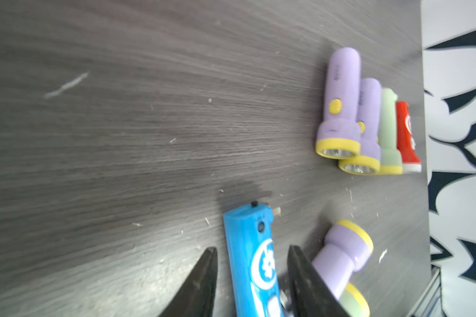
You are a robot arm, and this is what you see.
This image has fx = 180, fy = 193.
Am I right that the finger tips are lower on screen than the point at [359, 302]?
no
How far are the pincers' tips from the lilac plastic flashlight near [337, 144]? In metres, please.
0.144
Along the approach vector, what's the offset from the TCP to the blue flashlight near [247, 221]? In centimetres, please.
2.8
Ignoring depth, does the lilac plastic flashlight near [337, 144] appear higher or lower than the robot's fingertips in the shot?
higher
